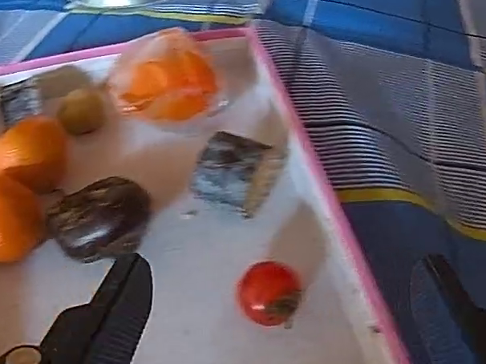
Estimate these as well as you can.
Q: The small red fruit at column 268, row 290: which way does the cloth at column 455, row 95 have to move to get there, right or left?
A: Left.
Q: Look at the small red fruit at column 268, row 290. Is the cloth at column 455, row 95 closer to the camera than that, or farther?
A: Farther.
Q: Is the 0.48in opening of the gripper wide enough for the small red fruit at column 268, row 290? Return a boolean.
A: False
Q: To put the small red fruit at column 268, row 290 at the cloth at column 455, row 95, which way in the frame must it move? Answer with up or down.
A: Up.
